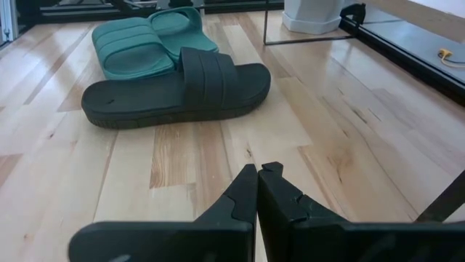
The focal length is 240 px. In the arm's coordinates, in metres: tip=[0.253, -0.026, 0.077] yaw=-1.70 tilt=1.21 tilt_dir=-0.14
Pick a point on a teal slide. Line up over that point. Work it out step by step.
Teal slide: at (139, 43)
Where the gripper would land: (243, 258)
Offset right in the picture ≈ -0.150 m
Offset up in the picture ≈ 0.286 m
Picture right, in the arm's axes = (cos(yaw), sin(yaw)) = (cos(-1.70), sin(-1.70)) = (-0.129, -0.992)
Picture up, in the arm's axes = (-sin(yaw), cos(yaw)) = (0.992, -0.129)
Move = offset right · picture right + offset up · picture up = -0.150 · (-0.129, -0.992) + 0.286 · (0.992, -0.129) = (0.303, 0.112) m
New position = tip + move = (0.253, -0.026) + (0.303, 0.112) = (0.556, 0.086) m
Length of the move = √(0.303² + 0.112²) = 0.323 m
Lined up before the move (within 0.02 m)? 0.323 ≥ 0.02, so no
